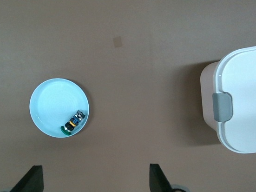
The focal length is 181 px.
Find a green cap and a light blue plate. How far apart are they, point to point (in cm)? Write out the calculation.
Green cap: at (72, 122), depth: about 53.5 cm
Light blue plate: at (49, 105), depth: about 56.5 cm
Gap in the image plane: about 9.5 cm
Depth gap = 56.5 - 53.5 = 3.0 cm
Straight-line distance = sqrt(gap in the image plane^2 + depth gap^2) = sqrt(9.5^2 + 3.0^2) = 10.0 cm
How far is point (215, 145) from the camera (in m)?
0.56
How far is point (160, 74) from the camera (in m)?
0.54
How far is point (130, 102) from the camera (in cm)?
55.5
